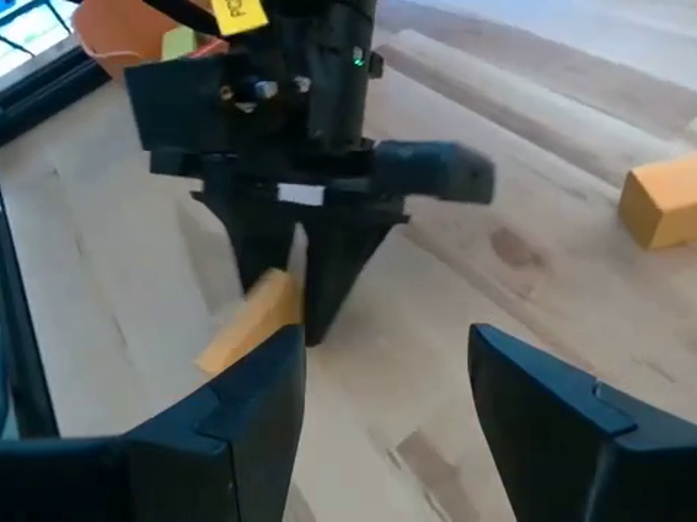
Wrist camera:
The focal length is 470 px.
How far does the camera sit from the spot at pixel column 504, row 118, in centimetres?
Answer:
Approx. 30.4 centimetres
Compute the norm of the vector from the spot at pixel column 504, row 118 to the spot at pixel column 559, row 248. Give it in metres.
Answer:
Approx. 0.108 metres
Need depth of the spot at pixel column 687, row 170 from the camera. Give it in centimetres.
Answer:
Approx. 21.2 centimetres
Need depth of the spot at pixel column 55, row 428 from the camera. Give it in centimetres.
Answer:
Approx. 26.0 centimetres
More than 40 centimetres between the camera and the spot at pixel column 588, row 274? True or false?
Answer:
False
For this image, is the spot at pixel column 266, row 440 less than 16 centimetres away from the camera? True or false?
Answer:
True
